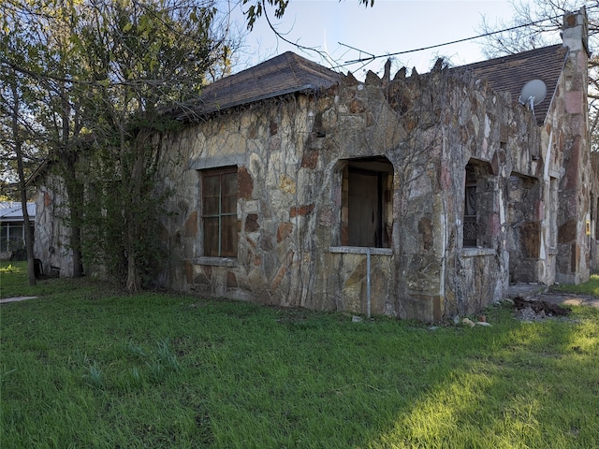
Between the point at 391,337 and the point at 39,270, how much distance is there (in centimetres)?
1116

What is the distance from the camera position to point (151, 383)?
12.2ft

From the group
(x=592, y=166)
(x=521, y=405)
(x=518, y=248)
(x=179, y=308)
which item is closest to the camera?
(x=521, y=405)

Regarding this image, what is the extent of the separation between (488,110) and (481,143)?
0.60 metres

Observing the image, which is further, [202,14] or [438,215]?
[438,215]

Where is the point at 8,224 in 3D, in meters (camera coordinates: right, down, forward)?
(-14.65, 0.02, 23.73)

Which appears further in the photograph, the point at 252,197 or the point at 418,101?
the point at 252,197

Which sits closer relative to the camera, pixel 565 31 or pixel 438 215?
pixel 438 215

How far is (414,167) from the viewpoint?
6086 millimetres

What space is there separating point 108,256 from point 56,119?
379 cm

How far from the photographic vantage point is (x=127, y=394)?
3.50 meters

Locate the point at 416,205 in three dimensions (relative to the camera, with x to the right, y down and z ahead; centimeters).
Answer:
(150, -25, 604)

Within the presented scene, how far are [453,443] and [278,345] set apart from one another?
241cm

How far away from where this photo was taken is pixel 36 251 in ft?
46.1

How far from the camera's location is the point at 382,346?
4.73 meters

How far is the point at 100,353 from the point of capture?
4.51 metres

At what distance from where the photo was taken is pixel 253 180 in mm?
7691

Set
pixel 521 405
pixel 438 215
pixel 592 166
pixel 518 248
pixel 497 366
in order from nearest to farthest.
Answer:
pixel 521 405, pixel 497 366, pixel 438 215, pixel 518 248, pixel 592 166

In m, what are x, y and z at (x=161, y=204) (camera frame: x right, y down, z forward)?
(-2.58, -0.38, 8.80)

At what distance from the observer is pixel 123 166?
27.1 feet

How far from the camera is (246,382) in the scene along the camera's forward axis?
371 cm

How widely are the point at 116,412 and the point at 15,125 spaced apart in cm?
791

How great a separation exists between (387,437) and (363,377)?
102 cm
